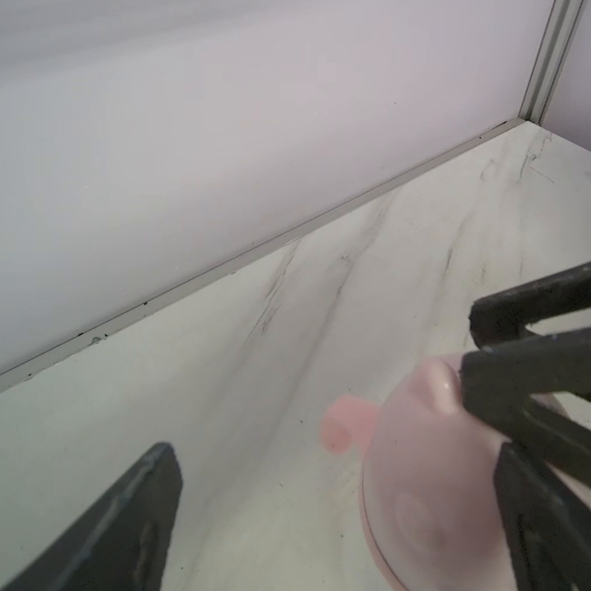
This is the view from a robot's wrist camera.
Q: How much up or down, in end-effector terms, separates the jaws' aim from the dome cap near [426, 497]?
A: Down by 18 millimeters
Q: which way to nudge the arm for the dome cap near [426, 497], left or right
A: Right
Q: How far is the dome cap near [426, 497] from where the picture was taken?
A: ~107 millimeters
